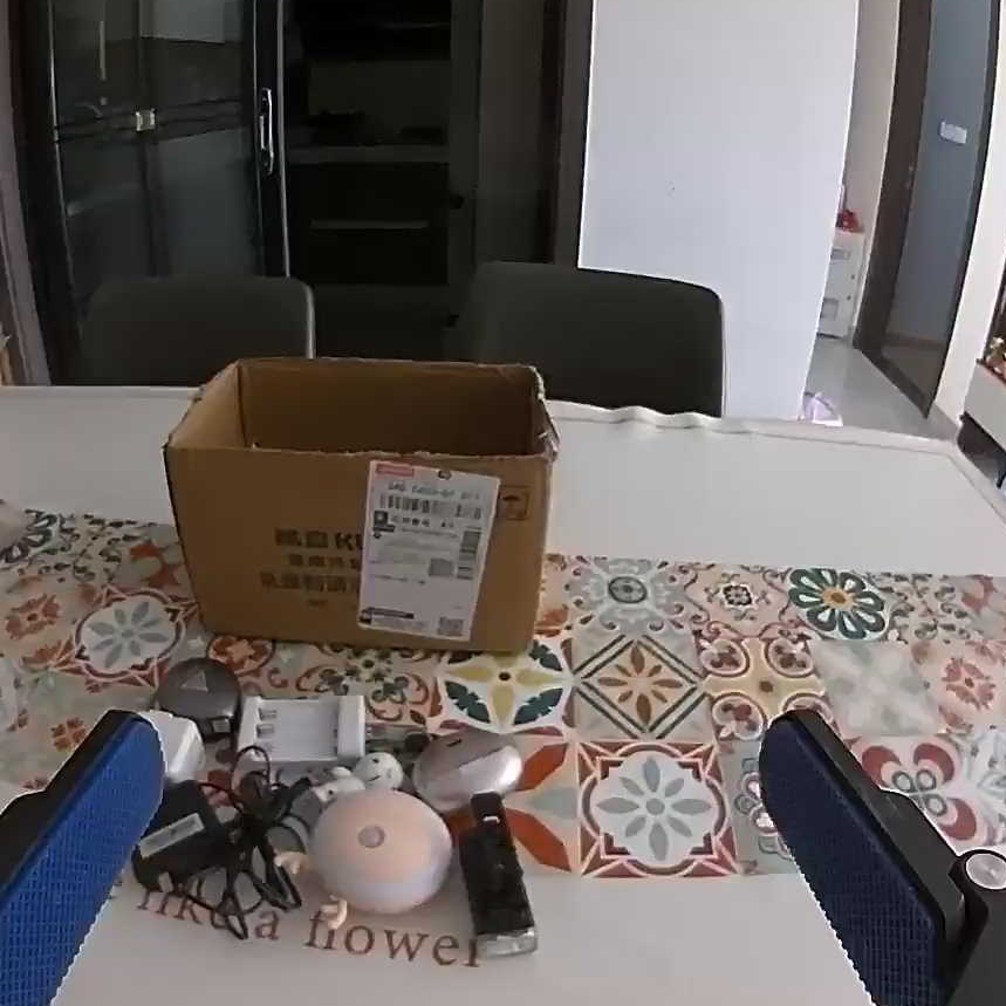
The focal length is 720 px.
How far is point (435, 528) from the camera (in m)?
0.439
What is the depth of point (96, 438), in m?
0.766
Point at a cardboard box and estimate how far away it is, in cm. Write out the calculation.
Position in the image: (276, 456)
Edge pixels: (171, 493), (548, 510)
Size in the image = √((548 − 171)² + (510 − 493)²) = 377 px
True size ≈ 23.6 cm
Distance = focal length × true size / size in the image = 720 × 23.6 / 377 = 45.1 cm
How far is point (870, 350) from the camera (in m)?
3.451
